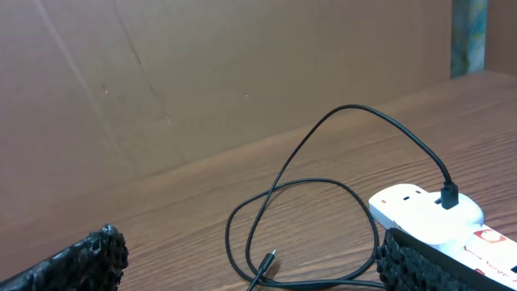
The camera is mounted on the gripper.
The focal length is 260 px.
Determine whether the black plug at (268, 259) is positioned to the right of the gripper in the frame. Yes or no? Yes.
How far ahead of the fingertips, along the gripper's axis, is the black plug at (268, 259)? Looks like 14.8 cm.
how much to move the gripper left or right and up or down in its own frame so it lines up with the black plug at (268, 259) Shift 1.4 cm right and 17.5 cm down.
